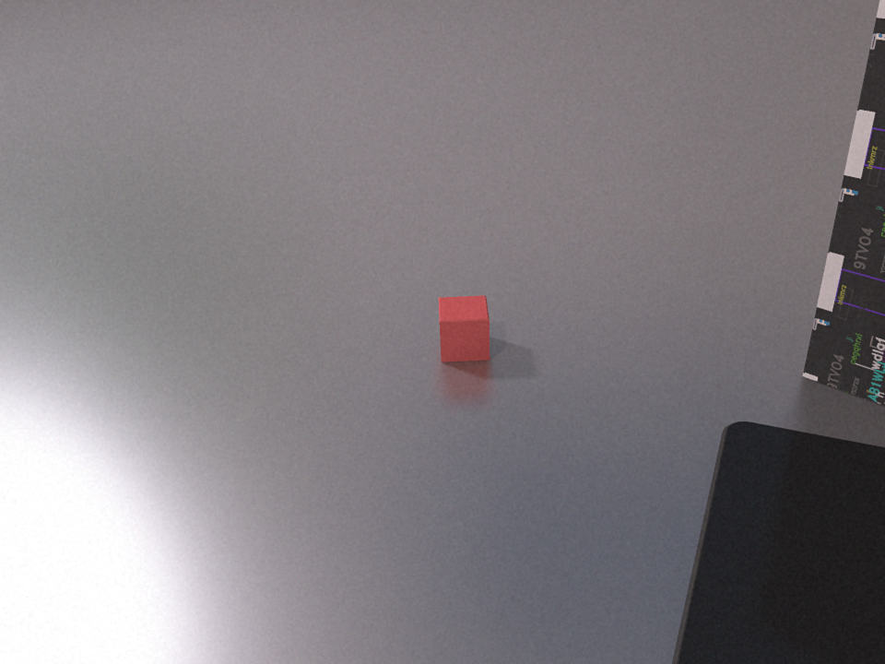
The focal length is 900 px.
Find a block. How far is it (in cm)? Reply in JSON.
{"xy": [464, 328], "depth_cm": 44.3}
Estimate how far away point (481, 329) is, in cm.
44.4
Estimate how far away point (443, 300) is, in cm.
45.8
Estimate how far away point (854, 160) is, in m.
0.372
